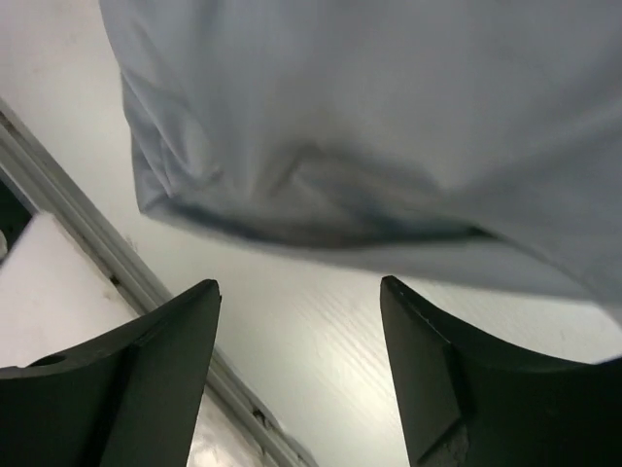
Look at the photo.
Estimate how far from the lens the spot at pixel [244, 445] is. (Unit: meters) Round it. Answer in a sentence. The spot at pixel [244, 445] has a depth from the camera of 0.27m.
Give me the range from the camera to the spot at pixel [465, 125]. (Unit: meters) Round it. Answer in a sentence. Looking through the camera, the spot at pixel [465, 125] is about 0.14m away.
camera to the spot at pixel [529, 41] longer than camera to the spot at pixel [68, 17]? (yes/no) No
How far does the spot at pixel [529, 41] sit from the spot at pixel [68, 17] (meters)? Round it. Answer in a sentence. A string stretched from the spot at pixel [68, 17] to the spot at pixel [529, 41] would measure 0.31m.
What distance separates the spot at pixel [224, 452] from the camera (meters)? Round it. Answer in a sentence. The estimated depth of the spot at pixel [224, 452] from the camera is 0.27m.
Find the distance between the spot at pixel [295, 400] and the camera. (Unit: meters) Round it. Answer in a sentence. The z-distance from the camera to the spot at pixel [295, 400] is 0.26m.
